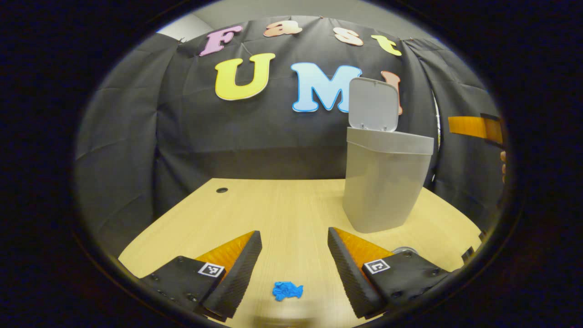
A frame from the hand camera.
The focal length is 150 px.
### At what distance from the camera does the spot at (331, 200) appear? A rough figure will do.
542 millimetres

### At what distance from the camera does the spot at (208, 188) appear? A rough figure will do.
648 millimetres

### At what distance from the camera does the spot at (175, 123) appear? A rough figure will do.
645 millimetres

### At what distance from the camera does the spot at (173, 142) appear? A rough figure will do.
685 millimetres

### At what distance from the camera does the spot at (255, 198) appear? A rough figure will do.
568 millimetres

